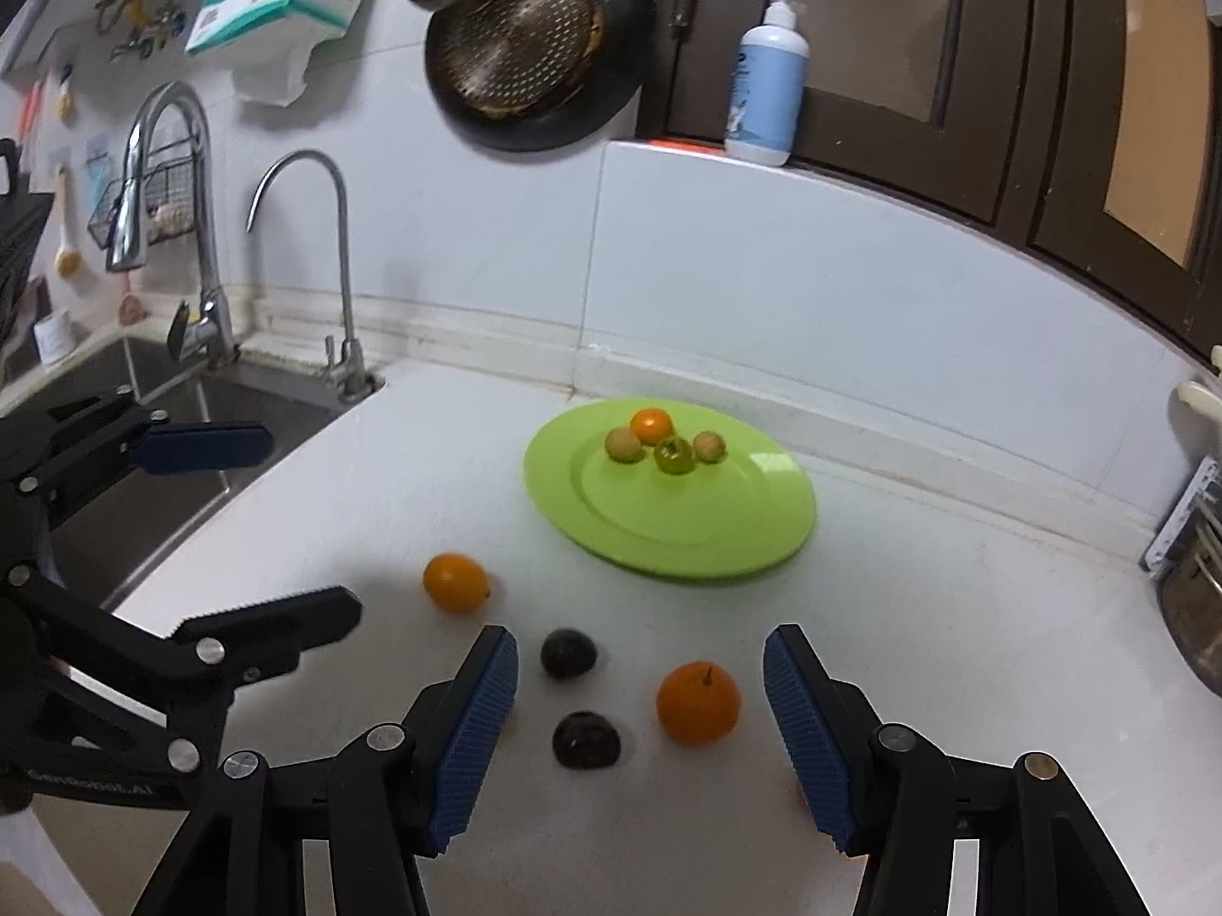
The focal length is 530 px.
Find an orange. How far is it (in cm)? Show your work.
Location: (697, 697)
Endpoints: (657, 716), (738, 689)
Size in the image = sqrt((738 - 657)^2 + (716 - 689)^2) = 85 px
Actual size: about 3.9 cm
Distance from the camera = focal length * actual size / size in the image = 530 * 3.9 / 85 = 24.3 cm
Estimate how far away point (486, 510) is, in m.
0.36
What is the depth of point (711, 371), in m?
0.48
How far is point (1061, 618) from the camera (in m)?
0.34
